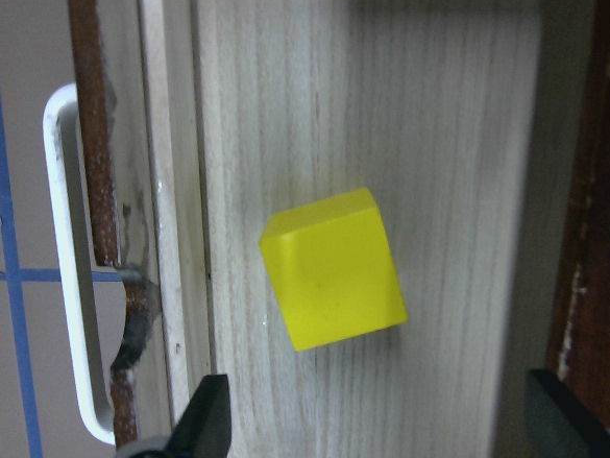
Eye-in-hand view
**relative position of the white handle at (61, 113) wrt fingertips in gripper coords
Roughly is fine.**
123 millimetres to the left / 92 millimetres up / 43 millimetres forward

**if the hand moves 87 millimetres straight ahead, does it still fall short of the yellow block at (325, 248)
Answer yes or no.**
no

**Across and up/down, how far is the yellow block at (325, 248) from where the TCP is pointing? Roughly is fine.**
17 millimetres to the left / 38 millimetres up

